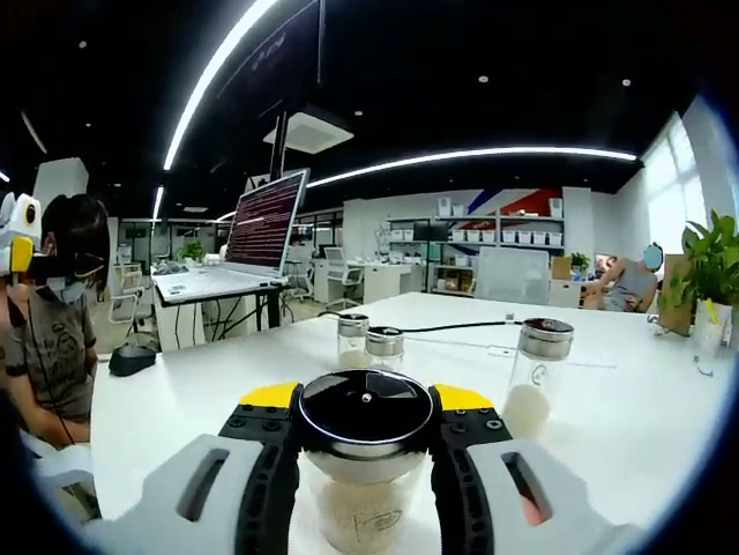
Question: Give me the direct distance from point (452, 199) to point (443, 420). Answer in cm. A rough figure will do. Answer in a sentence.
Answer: In the real scene, point (452, 199) and point (443, 420) are separated by 582 cm, point to point.

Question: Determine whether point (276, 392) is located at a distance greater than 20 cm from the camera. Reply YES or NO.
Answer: NO

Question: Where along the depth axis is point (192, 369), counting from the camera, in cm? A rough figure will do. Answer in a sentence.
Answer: Looking through the camera, point (192, 369) is about 29 cm away.

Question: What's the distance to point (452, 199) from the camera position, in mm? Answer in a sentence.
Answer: Seen from the camera, point (452, 199) lies at a depth of 5242 mm.

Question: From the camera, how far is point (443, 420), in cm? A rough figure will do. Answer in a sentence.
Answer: From where the picture was taken, point (443, 420) is about 7 cm away.

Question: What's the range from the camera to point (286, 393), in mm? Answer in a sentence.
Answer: Point (286, 393) lies at roughly 89 mm from the camera.

